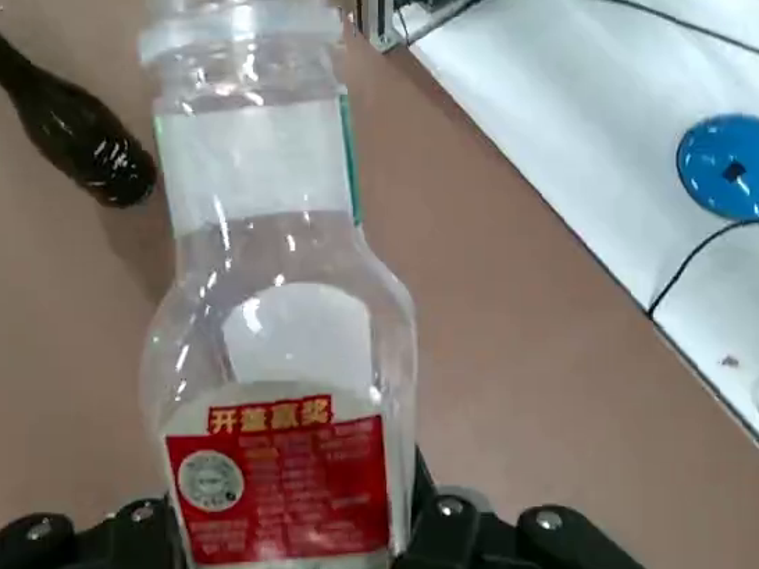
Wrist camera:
With x growing to the right, is centre_x minus the dark bottle near <81, 137>'s x less than zero? no
If the dark bottle near <81, 137> must leave the photo by the nearest side, which way does it travel, right or left? left
